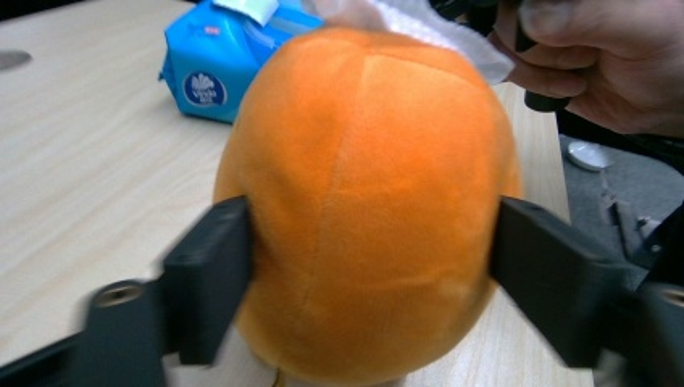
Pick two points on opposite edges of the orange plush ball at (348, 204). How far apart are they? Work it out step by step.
True size ≈ 7.4 cm
Edges: (220, 168), (488, 245)
Apparent size = √((488 - 220)² + (245 - 168)²) = 279 px
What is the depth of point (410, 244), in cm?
7.9
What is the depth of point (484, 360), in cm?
17.0
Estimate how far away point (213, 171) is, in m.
0.25
